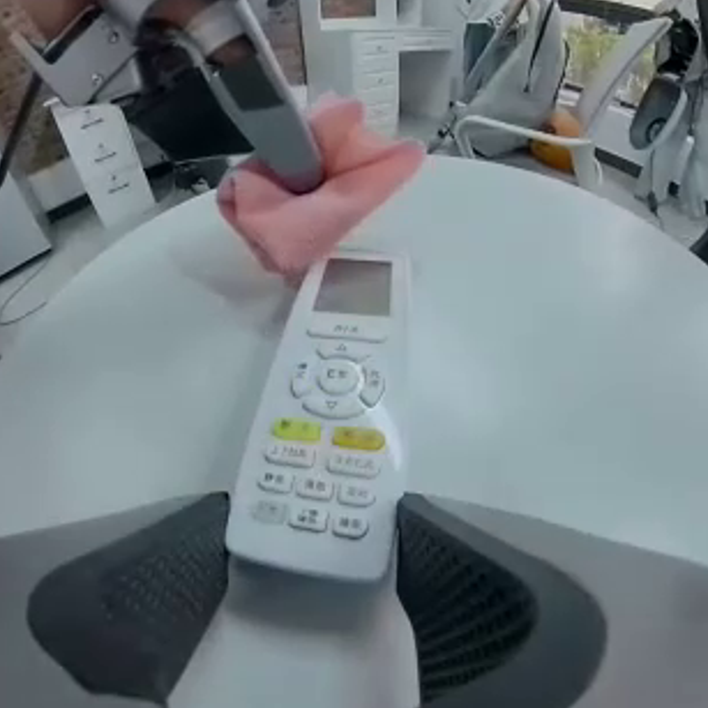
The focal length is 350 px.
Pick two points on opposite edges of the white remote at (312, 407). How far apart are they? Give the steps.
Actual size ≈ 4.8 cm
Edges: (262, 398), (400, 424)
Size in the image = √((400 - 262)² + (424 - 398)²) = 140 px
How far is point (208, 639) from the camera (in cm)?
8.3
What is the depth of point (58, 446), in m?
0.135
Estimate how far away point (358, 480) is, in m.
0.105
